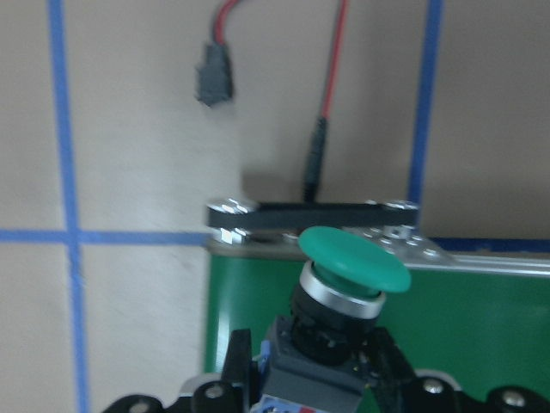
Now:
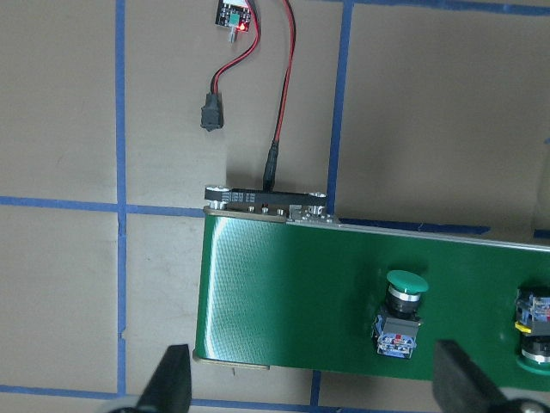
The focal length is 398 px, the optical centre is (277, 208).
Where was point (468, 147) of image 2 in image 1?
out of view
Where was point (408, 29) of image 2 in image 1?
out of view
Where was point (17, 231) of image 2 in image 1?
out of view
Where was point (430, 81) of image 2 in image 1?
out of view
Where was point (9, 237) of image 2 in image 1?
out of view
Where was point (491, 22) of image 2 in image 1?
out of view
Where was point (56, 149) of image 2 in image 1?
out of view
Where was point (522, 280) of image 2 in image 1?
out of view
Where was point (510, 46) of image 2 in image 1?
out of view
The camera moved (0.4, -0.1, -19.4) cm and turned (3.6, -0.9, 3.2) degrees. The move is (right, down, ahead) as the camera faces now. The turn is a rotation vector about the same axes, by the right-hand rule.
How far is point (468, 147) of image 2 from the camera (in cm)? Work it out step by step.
Match in image 1: out of view, so can't triangulate
Estimated depth: about 44.7 cm
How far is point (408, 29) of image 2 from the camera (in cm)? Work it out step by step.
Match in image 1: out of view, so can't triangulate
Estimated depth: about 42.6 cm
